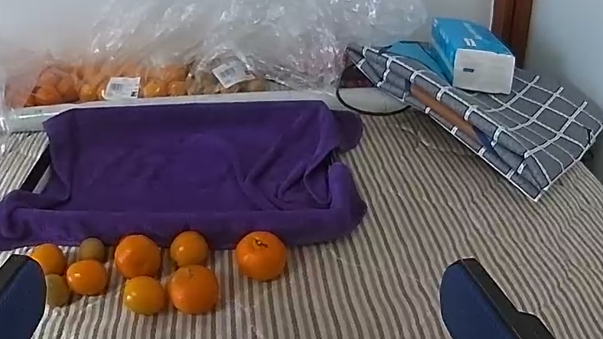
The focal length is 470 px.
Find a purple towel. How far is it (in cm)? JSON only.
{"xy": [219, 169], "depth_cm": 51.7}
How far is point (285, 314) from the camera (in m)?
0.354
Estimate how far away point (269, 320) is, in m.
0.351
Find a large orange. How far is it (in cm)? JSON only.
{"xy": [193, 290], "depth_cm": 35.0}
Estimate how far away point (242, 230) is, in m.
0.408
